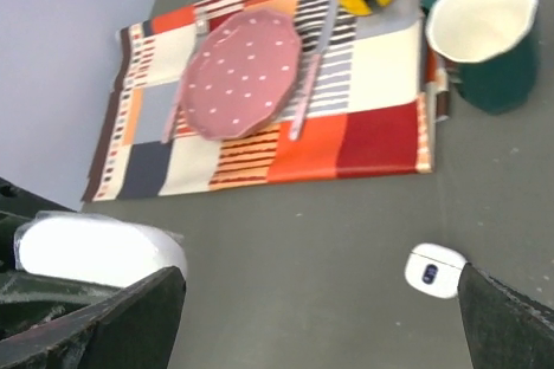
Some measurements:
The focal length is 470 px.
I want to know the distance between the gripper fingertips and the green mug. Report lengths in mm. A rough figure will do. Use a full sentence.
The gap between the jaw tips and the green mug is about 346 mm.

